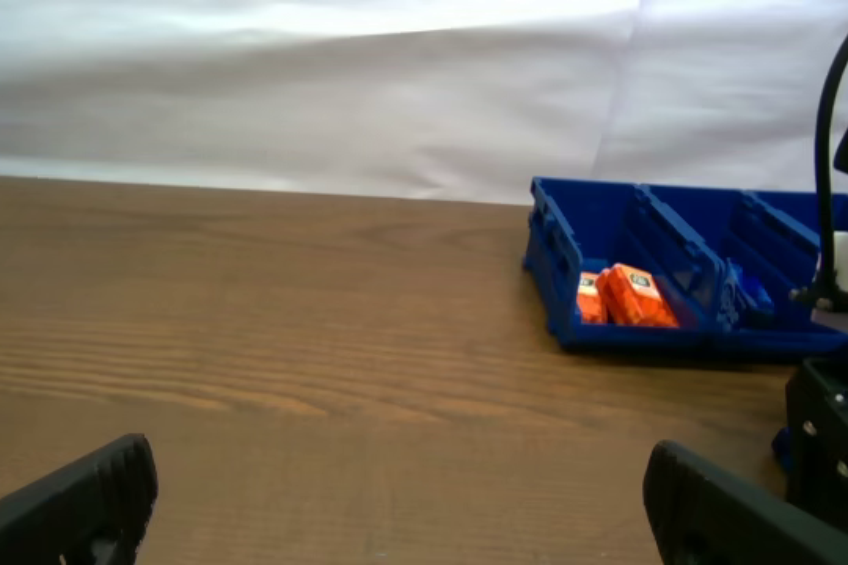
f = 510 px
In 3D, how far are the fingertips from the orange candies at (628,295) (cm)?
33.1 cm
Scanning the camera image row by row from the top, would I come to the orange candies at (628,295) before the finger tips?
yes
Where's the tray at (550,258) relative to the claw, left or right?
right
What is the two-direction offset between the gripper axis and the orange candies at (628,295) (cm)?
right by 16.0 cm, down by 10.2 cm
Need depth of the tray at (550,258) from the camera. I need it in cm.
40.7 cm
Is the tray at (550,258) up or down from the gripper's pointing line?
down
